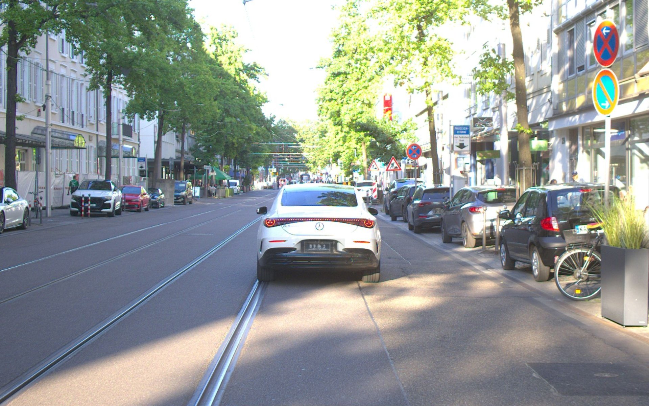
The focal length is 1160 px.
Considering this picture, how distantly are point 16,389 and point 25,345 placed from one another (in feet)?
6.91

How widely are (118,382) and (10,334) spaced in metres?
2.93

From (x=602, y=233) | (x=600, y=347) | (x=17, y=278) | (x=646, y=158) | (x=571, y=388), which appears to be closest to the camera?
(x=571, y=388)

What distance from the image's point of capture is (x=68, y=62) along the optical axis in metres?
67.4

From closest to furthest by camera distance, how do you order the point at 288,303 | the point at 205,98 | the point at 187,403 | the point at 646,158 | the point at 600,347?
the point at 187,403 < the point at 600,347 < the point at 288,303 < the point at 646,158 < the point at 205,98

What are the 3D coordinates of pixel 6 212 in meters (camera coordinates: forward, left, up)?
(34.87, 9.51, -0.41)

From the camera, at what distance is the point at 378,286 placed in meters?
16.8

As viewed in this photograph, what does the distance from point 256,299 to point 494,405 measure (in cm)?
696

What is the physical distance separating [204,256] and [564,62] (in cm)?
1972

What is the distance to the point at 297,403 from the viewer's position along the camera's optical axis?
7842mm

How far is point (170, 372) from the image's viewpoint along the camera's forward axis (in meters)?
8.93

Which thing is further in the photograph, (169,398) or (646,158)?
(646,158)

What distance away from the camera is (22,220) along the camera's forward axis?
121 ft

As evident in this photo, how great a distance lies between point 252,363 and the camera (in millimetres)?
9526

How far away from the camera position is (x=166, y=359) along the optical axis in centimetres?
977

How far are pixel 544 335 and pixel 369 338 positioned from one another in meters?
1.87

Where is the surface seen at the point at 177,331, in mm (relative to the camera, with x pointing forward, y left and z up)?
(11510, 1440, -1302)

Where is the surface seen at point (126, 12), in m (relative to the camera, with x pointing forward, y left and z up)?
(40.02, 6.76, 6.40)

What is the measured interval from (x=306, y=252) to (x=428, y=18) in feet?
82.1

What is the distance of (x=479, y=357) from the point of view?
399 inches

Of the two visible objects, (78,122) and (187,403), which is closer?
(187,403)

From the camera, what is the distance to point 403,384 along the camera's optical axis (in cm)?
865

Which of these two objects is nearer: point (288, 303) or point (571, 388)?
point (571, 388)
